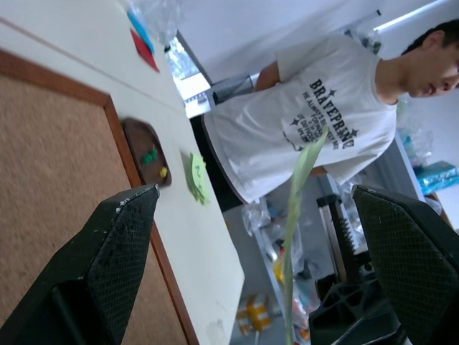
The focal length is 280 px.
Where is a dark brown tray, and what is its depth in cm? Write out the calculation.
Position in the image: (135, 133)
Endpoints: (135, 118), (159, 186)
Apparent span = √((159 - 135)² + (186 - 118)²) = 72 px
Actual span ≈ 8.5 cm
Depth = focal length · actual span / apparent span = 280 · 8.5 / 72 = 33.1 cm
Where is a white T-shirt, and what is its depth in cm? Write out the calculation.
Position in the image: (322, 107)
Endpoints: (215, 151), (376, 94)
Apparent span = √((376 - 215)² + (151 - 94)²) = 171 px
Actual span ≈ 52.1 cm
Depth = focal length · actual span / apparent span = 280 · 52.1 / 171 = 85.3 cm
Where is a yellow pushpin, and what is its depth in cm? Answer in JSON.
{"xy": [163, 172], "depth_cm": 36.0}
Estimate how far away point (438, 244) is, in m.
0.062
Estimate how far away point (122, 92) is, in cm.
36.0
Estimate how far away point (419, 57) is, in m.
0.826
